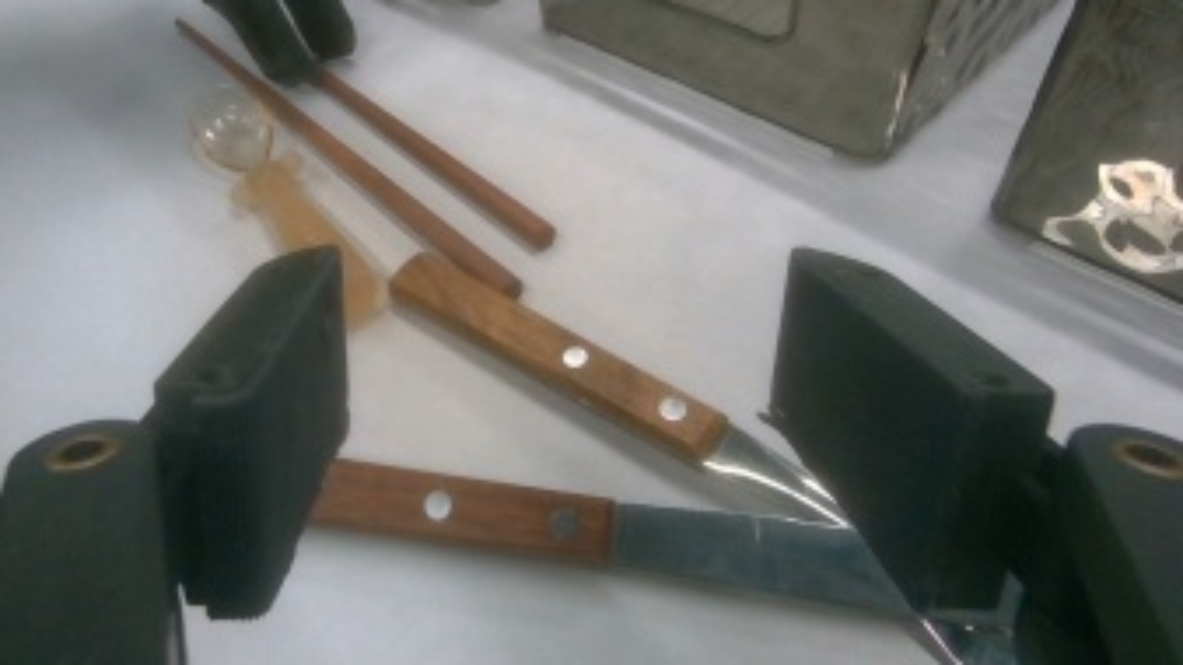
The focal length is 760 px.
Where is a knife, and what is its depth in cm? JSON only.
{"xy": [495, 323], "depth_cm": 19.8}
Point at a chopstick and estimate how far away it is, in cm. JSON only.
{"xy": [439, 236], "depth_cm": 23.5}
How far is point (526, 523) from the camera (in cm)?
15.7
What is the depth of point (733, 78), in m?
0.251
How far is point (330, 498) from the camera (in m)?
0.167
